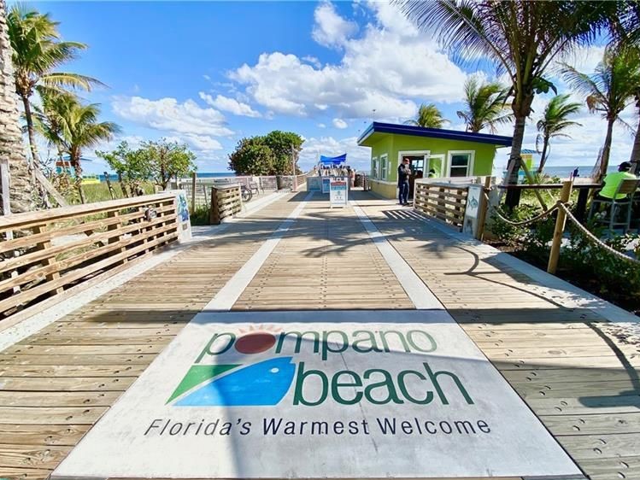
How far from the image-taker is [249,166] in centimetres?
4383

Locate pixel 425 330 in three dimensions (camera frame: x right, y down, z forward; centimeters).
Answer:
(100, 85, 283)

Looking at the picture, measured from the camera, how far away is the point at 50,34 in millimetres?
13202

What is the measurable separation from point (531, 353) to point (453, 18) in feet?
25.4

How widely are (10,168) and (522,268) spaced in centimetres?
753

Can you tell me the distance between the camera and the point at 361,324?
2.96m

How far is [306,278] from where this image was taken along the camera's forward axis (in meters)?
4.33

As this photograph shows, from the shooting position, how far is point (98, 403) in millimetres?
2079

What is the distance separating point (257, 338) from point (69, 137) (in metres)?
22.2

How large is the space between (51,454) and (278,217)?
27.3 feet

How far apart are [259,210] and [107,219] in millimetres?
7186

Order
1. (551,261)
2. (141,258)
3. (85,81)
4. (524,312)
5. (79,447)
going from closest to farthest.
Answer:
1. (79,447)
2. (524,312)
3. (551,261)
4. (141,258)
5. (85,81)

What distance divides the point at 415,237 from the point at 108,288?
5573 mm

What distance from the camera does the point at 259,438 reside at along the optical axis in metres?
1.75

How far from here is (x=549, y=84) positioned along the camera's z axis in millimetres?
6455

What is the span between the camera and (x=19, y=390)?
2.22 m

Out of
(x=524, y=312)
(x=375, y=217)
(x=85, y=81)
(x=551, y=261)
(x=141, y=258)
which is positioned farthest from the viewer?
(x=85, y=81)

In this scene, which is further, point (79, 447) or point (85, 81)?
point (85, 81)

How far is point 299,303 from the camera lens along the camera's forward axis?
3.49 m

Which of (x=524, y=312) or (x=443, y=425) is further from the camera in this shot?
(x=524, y=312)

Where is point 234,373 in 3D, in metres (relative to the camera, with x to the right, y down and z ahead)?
(-0.63, 1.00, 2.28)

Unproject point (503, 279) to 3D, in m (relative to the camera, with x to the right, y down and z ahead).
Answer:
(2.53, 0.55, 4.12)

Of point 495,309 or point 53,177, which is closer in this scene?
point 495,309
